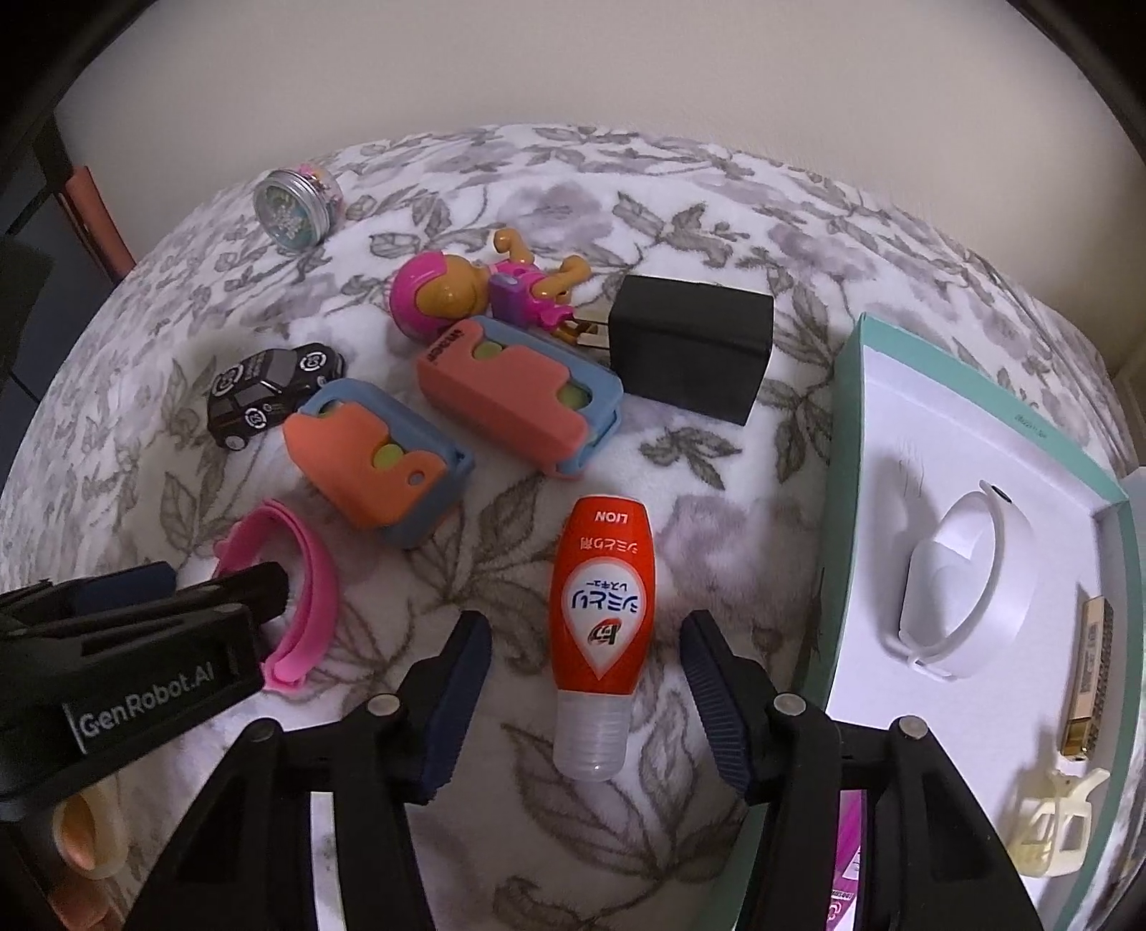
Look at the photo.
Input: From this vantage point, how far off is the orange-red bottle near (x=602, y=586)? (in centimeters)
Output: 10.9
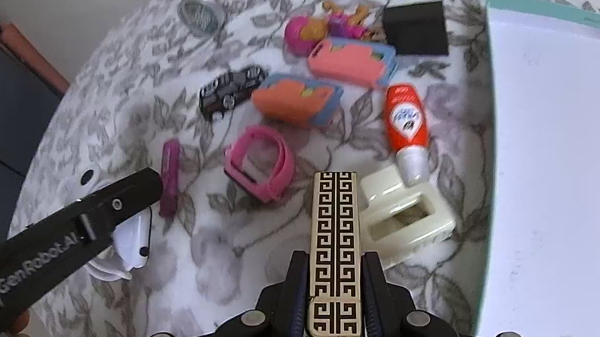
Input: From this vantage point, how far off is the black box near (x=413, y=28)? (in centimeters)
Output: 21.2
